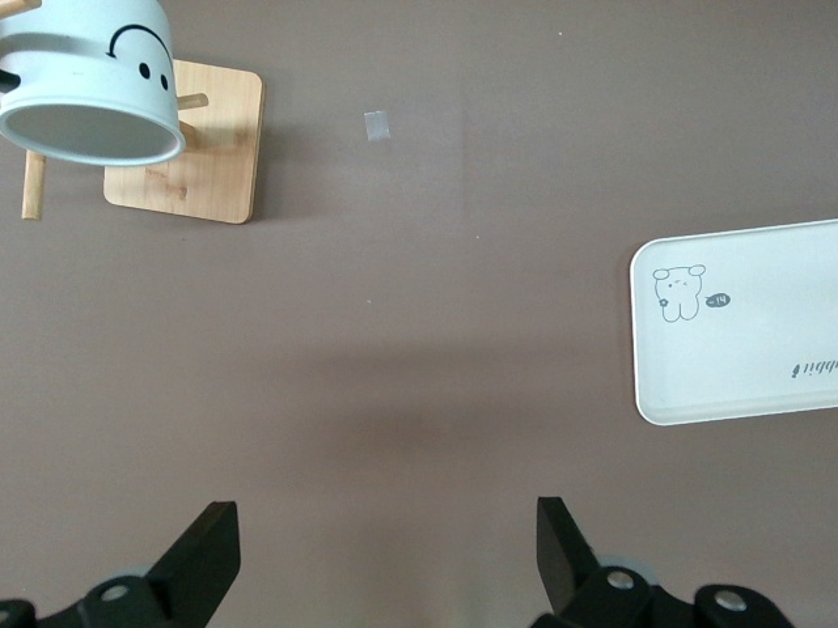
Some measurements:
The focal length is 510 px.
In the wrist cam view, is the cup at [92, 79] up or down from where the gripper points, and by how much (m)?
0.181 meters up
Say whether the arm needs to shift left or right to align with the cup at [92, 79].
Left
Distance the end effector must still advance to come level with the cup at [92, 79] (m)?
Roughly 0.119 meters
